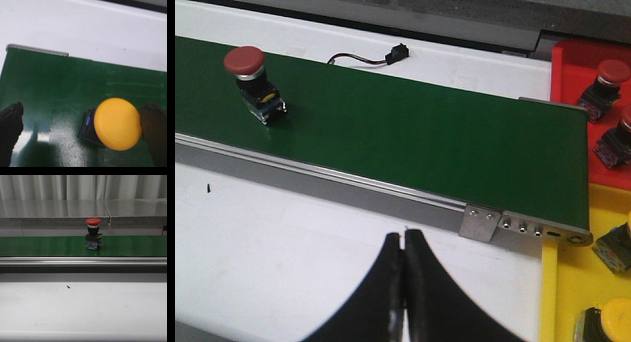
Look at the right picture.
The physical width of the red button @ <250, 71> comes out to 3.7 cm.
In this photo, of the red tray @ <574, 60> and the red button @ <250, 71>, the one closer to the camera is the red button.
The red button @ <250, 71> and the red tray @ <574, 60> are 45.5 cm apart.
